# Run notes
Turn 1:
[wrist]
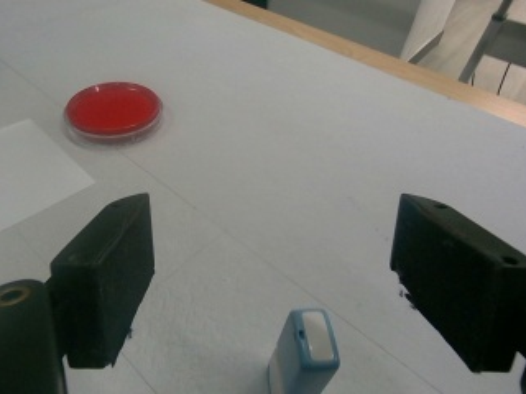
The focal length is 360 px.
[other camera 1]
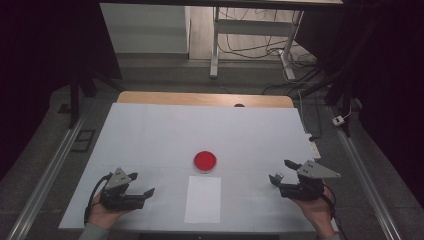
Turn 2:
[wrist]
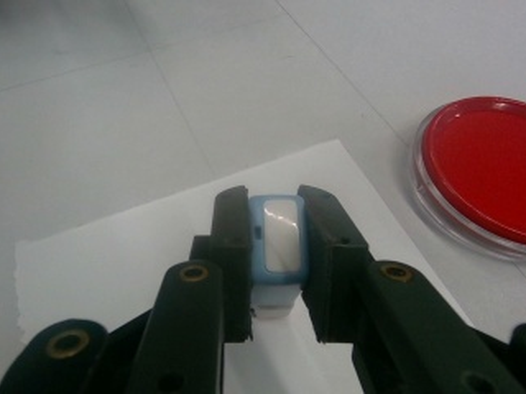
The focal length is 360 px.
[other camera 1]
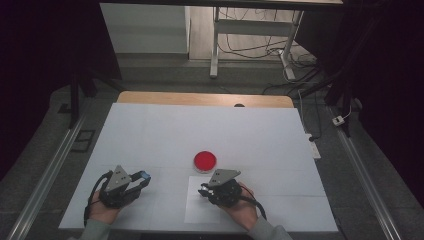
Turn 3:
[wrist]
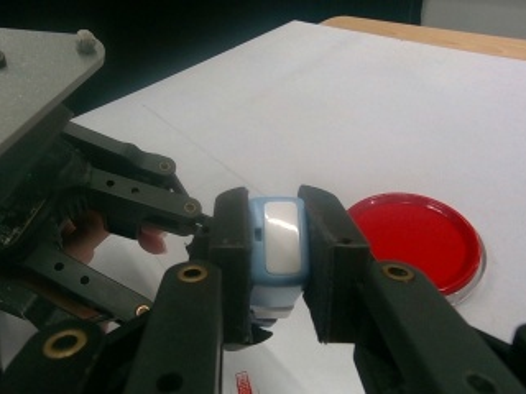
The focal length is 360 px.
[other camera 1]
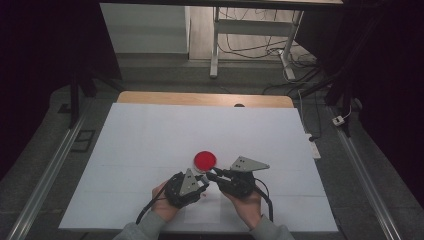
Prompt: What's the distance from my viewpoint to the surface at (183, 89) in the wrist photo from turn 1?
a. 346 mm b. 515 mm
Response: a. 346 mm

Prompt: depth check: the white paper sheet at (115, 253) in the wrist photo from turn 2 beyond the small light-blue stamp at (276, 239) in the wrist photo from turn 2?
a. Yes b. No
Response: a. Yes

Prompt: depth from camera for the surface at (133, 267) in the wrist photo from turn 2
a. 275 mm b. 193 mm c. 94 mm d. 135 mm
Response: d. 135 mm

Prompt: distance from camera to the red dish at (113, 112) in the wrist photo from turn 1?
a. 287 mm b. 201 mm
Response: a. 287 mm

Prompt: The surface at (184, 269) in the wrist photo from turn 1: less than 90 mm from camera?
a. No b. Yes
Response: a. No

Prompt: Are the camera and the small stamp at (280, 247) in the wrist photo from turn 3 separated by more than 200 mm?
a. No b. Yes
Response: a. No

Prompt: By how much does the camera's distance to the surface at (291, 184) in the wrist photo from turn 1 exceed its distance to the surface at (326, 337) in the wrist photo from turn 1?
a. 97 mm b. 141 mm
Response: b. 141 mm

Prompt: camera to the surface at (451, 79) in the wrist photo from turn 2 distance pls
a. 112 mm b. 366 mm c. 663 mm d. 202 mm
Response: d. 202 mm

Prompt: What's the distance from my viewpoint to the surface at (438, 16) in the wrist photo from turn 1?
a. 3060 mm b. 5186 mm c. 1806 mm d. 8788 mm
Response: c. 1806 mm

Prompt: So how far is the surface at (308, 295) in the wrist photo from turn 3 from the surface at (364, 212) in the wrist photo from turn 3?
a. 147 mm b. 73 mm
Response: a. 147 mm

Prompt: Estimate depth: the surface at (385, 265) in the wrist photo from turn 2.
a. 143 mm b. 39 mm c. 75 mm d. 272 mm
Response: c. 75 mm

